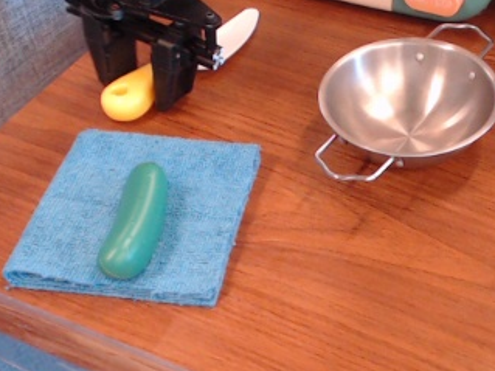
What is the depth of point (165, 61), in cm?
51.2
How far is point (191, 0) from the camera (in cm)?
50.9
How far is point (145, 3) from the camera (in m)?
0.50
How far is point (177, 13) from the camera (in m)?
0.50
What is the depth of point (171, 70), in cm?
51.4
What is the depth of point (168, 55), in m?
0.51
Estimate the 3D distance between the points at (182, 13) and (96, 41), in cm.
6.3
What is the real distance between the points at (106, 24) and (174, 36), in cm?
4.6
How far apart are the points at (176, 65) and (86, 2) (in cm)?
6.6
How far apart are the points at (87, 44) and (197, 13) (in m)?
0.08
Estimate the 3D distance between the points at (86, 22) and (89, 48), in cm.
1.8
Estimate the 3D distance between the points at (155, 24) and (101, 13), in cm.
3.2
